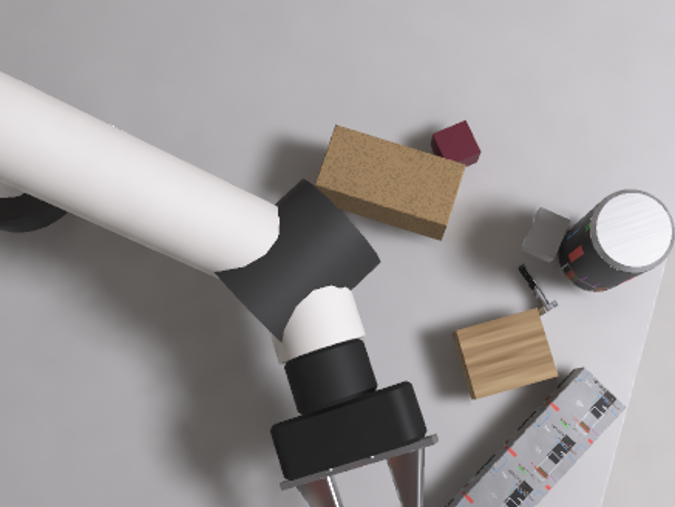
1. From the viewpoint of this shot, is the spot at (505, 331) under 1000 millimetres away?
yes
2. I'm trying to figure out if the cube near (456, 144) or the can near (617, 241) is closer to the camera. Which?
the can
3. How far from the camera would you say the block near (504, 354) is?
691 millimetres
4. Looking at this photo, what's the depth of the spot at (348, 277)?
613 millimetres
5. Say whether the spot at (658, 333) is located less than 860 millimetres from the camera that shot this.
no
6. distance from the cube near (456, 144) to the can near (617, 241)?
179 millimetres
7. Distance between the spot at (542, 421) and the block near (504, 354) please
63 millimetres
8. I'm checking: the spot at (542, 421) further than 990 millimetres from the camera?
no
